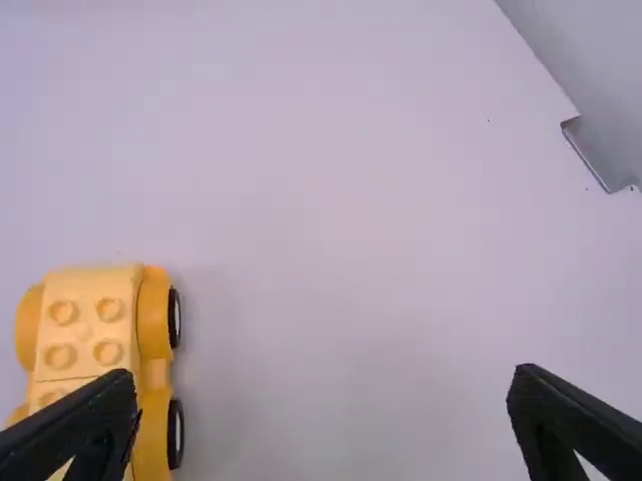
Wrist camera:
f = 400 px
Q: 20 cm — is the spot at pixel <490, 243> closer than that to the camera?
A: no
